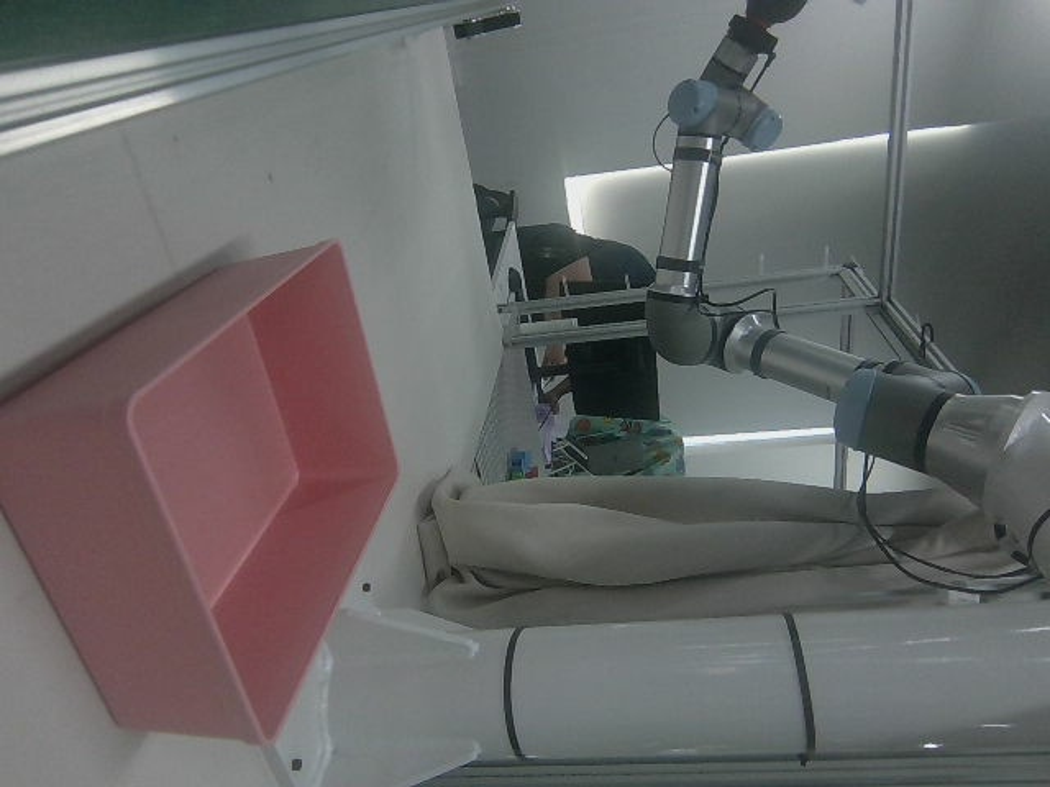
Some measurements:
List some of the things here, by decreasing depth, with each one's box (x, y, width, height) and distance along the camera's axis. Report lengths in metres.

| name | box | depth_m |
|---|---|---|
| beige cloth | [420, 474, 597, 154] | 1.061 |
| pink plastic bin | [0, 243, 397, 500] | 0.578 |

